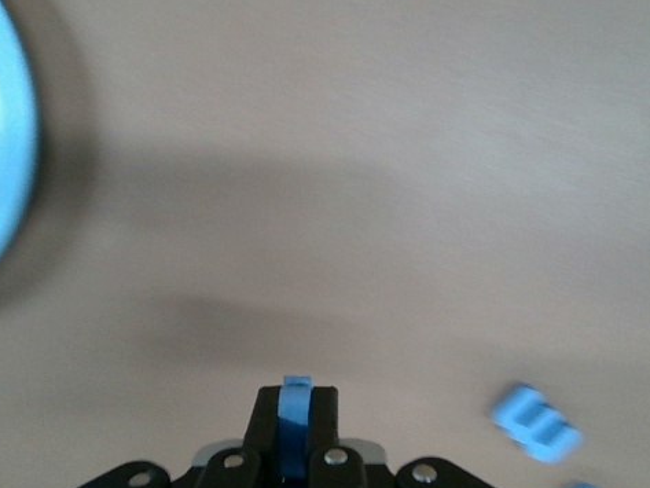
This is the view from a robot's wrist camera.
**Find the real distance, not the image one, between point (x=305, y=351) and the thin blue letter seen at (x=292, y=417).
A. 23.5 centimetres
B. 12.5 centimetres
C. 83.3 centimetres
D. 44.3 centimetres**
B. 12.5 centimetres

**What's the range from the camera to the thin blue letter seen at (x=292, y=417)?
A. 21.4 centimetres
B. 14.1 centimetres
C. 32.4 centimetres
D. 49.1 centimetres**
B. 14.1 centimetres

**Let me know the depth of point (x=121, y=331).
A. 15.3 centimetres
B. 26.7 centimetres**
B. 26.7 centimetres

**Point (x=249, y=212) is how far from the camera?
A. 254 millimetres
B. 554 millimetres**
A. 254 millimetres

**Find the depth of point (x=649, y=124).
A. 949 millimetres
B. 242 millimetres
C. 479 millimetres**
B. 242 millimetres

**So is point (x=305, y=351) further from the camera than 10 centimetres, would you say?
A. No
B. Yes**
B. Yes

